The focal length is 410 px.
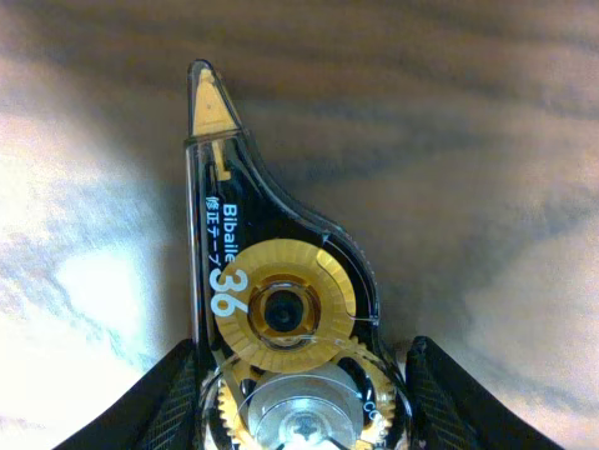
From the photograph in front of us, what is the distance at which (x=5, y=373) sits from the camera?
0.325ft

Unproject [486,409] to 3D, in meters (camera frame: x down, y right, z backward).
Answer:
(0.029, 0.029, -0.063)

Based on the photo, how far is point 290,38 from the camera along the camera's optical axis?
0.268ft

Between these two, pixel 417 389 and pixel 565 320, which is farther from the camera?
pixel 565 320

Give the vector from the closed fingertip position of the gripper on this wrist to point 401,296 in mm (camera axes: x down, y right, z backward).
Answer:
(-17, 24, -1)

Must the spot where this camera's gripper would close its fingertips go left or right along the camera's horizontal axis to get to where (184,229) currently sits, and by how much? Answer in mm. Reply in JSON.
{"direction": "left", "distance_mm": 26}

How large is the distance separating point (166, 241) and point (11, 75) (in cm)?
4.6

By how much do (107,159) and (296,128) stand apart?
0.134 ft

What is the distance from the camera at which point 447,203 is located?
0.091 metres

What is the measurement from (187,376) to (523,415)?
88 mm

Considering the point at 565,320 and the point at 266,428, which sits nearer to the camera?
the point at 266,428

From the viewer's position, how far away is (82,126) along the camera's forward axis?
8.5cm

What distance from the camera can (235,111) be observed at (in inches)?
3.03

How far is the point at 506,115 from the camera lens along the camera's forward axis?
3.40 inches

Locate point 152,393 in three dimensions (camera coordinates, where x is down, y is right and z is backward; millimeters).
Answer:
(29, -25, -69)

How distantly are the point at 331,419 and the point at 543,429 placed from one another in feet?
0.228

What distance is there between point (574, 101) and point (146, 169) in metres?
0.094

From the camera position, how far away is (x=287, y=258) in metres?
0.077

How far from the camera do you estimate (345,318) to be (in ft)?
0.257

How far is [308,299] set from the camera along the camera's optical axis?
7.8 centimetres

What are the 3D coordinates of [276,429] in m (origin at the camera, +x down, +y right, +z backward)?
(0.038, -0.004, -0.075)

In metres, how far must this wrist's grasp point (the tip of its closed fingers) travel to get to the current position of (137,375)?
0.041

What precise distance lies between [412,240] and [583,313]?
48 mm
